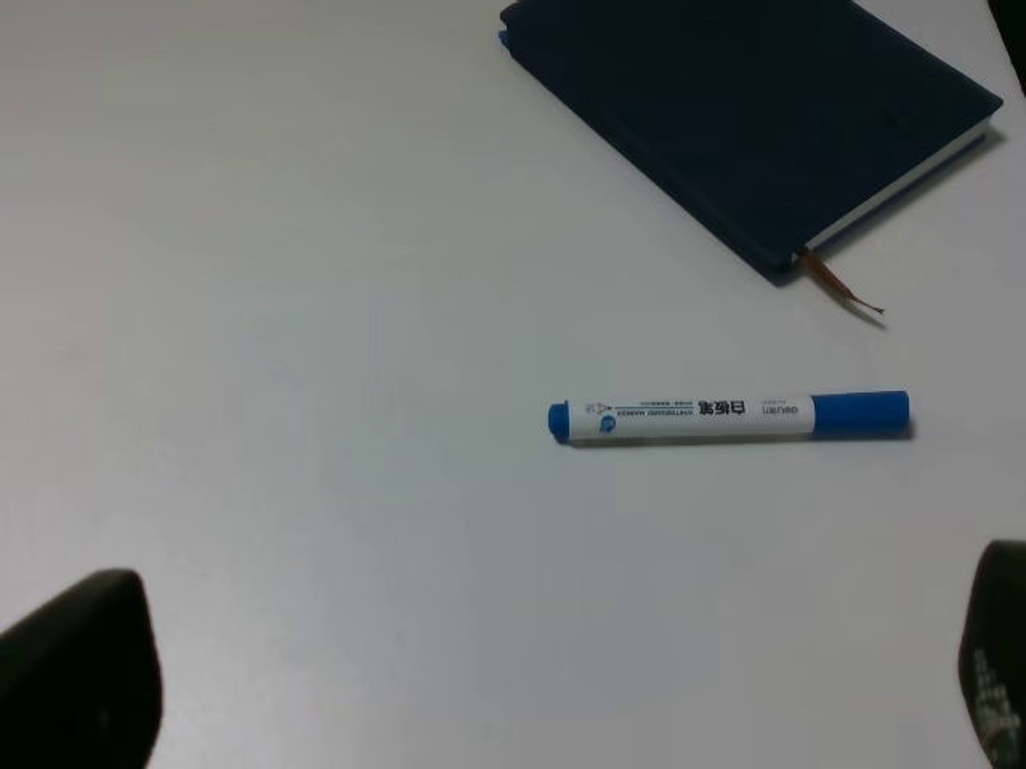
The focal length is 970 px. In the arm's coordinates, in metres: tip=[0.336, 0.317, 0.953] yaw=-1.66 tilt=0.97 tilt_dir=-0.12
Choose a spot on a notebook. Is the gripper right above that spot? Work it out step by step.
Notebook: pixel (781, 119)
Spot straight below the gripper: below the picture
Offset right in the picture ≈ 0.133 m
Offset up in the picture ≈ 0.320 m
Picture right, in the arm's axes = (cos(yaw), sin(yaw)) = (cos(-1.66), sin(-1.66)) = (-0.089, -0.996)
Picture up, in the arm's axes = (-sin(yaw), cos(yaw)) = (0.996, -0.089)
Move = offset right × picture right + offset up × picture up = 0.133 × (-0.089, -0.996) + 0.320 × (0.996, -0.089) = (0.307, -0.161) m
Target = tip + move = (0.336, 0.317) + (0.307, -0.161) = (0.643, 0.156) m
Length of the move = √(0.307² + (-0.161)²) = 0.347 m
Lined up (within 0.02 m)? 0.347 ≥ 0.02, so no
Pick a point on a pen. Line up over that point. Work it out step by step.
Pen: pixel (853, 412)
Spot straight below the gripper: below the picture
Offset right in the picture ≈ 0.137 m
Offset up in the picture ≈ 0.157 m
Picture right, in the arm's axes = (cos(yaw), sin(yaw)) = (cos(-1.66), sin(-1.66)) = (-0.089, -0.996)
Picture up, in the arm's axes = (-sin(yaw), cos(yaw)) = (0.996, -0.089)
Move = offset right × picture right + offset up × picture up = 0.137 × (-0.089, -0.996) + 0.157 × (0.996, -0.089) = (0.144, -0.150) m
Target = tip + move = (0.336, 0.317) + (0.144, -0.150) = (0.480, 0.167) m
Length of the move = √(0.144² + (-0.150)²) = 0.208 m
Lined up already (within 0.02 m)? 0.208 ≥ 0.02, so no
